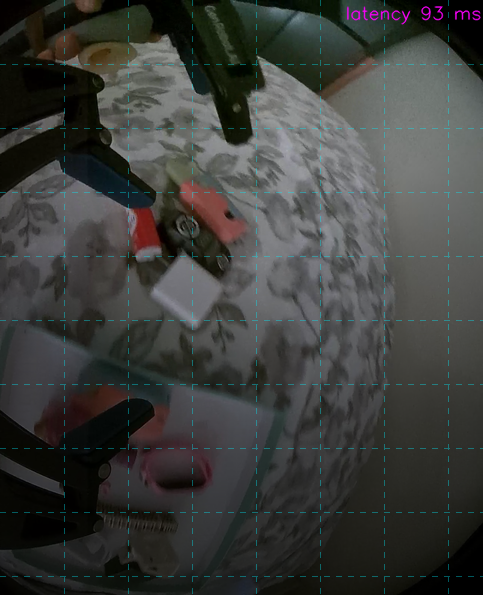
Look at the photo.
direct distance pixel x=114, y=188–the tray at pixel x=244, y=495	26 centimeters
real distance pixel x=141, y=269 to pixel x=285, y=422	20 centimeters
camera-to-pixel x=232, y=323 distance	21 centimeters
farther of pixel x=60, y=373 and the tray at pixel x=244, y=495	The tray at pixel x=244, y=495
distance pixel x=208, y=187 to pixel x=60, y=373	20 centimeters
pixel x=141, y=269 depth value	18 centimeters
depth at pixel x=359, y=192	38 centimeters
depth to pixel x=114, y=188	8 centimeters
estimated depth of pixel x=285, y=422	21 centimeters
